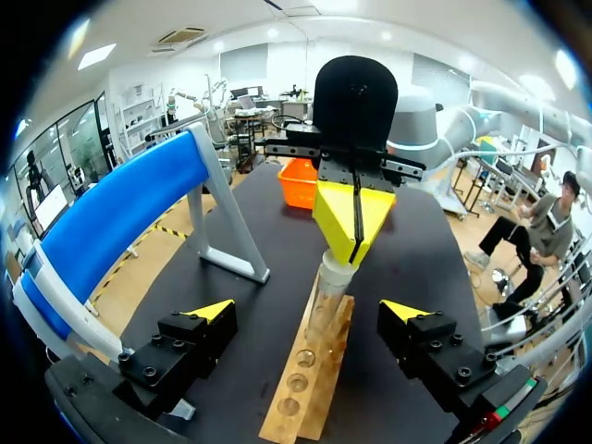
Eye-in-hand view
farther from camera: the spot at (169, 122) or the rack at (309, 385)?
The farther one is the spot at (169, 122).
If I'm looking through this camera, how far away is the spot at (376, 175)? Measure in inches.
Around 5.1 in.
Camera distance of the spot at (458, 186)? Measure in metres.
It's about 2.520 m away.
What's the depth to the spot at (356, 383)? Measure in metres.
0.215 m, roughly.
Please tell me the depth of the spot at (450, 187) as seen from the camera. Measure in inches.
Maybe 76.2 in.
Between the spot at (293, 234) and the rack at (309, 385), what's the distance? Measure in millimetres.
approx 325 mm
